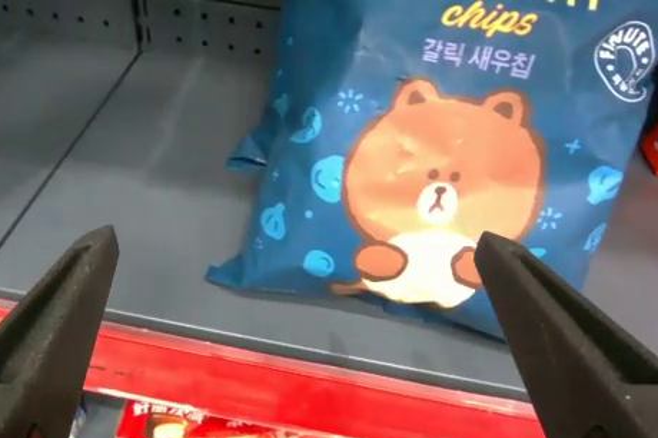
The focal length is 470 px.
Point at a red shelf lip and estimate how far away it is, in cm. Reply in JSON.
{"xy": [365, 408], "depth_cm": 24.8}
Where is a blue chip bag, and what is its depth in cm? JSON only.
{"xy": [448, 129], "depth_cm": 19.7}
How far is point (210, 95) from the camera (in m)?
0.400
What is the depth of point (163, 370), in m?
0.251
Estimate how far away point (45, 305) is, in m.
0.090
